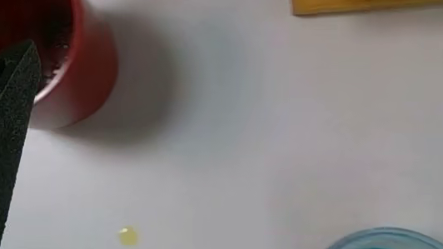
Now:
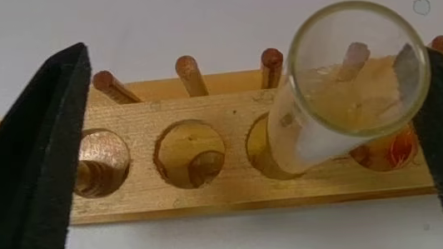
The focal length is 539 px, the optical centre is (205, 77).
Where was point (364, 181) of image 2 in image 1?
out of view
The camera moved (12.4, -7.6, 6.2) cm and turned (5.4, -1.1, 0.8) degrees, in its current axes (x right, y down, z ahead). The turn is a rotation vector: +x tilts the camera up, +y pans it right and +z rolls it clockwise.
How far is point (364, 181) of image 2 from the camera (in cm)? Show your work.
In image 1: out of view, so can't triangulate
Estimated depth ≈ 16.3 cm
